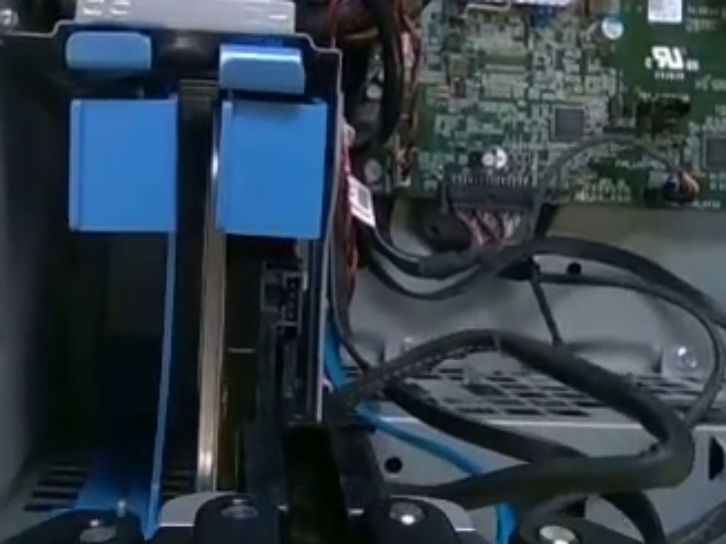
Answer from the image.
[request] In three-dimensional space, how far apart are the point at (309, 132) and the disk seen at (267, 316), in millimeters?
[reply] 38mm.
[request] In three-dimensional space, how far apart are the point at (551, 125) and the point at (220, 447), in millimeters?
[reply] 201mm.
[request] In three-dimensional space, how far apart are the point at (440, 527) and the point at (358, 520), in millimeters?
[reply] 12mm.
